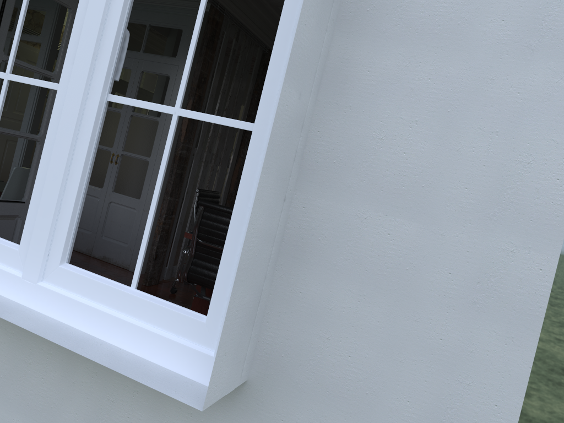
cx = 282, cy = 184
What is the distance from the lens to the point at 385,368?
4.25 feet

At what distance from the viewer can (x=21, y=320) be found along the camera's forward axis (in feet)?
4.79

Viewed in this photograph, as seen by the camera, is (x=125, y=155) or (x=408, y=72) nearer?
(x=408, y=72)

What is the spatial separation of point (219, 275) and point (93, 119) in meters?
0.66

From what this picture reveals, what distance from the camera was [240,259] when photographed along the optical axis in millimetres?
1192

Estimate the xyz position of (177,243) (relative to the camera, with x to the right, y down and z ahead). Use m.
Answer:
(-1.08, 0.61, 5.02)

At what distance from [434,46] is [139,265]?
3.48 feet

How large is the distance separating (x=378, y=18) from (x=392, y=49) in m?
0.10

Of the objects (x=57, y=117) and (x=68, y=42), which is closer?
(x=57, y=117)

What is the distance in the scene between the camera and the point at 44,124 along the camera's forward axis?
10.8 feet

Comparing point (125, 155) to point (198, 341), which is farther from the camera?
point (125, 155)

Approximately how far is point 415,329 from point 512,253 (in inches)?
12.3

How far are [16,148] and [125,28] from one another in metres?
2.00

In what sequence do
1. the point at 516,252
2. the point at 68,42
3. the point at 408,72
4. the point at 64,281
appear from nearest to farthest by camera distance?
the point at 516,252, the point at 408,72, the point at 64,281, the point at 68,42

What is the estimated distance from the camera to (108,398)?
5.24ft

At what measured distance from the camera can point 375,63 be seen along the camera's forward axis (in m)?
1.37

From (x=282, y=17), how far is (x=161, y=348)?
3.26 feet

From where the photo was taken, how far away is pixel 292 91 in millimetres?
1246

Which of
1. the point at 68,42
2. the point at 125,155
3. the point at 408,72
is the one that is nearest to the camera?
the point at 408,72

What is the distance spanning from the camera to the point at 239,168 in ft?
19.1

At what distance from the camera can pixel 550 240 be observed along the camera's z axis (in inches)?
46.7

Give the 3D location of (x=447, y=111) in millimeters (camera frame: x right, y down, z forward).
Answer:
(439, -193, 1295)

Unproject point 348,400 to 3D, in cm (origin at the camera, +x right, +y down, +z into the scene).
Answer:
(18, 59, 132)
